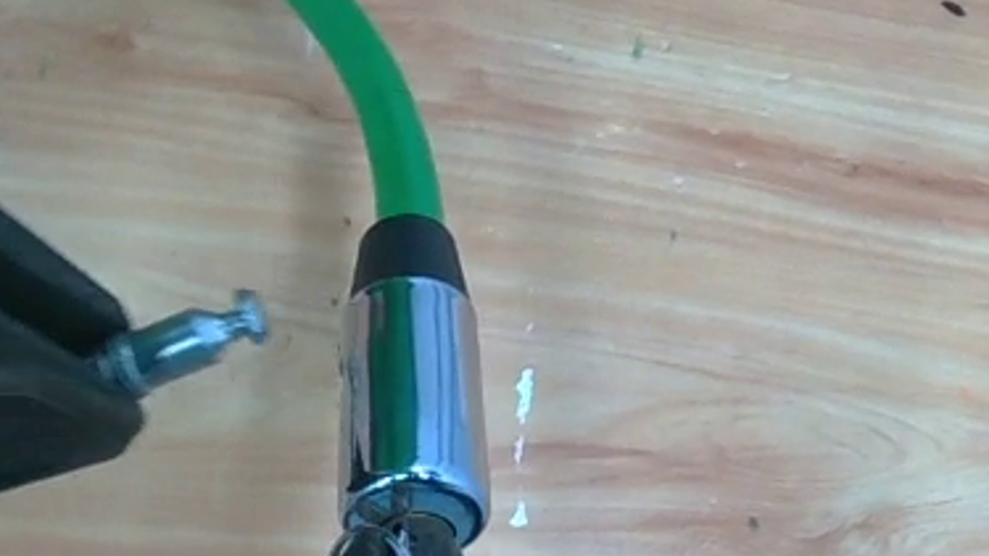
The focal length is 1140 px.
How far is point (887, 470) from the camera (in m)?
0.32
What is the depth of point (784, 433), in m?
0.31
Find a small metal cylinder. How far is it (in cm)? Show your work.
Location: (415, 451)
Edge pixels: (344, 411), (481, 411)
Apparent span = 481 − 344 = 137 px
Real span ≈ 2.0 cm
Distance = focal length × real span / apparent span = 1140 × 2.0 / 137 = 16.6 cm
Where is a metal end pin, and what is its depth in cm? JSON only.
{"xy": [175, 346], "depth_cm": 17.6}
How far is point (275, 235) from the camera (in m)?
0.30
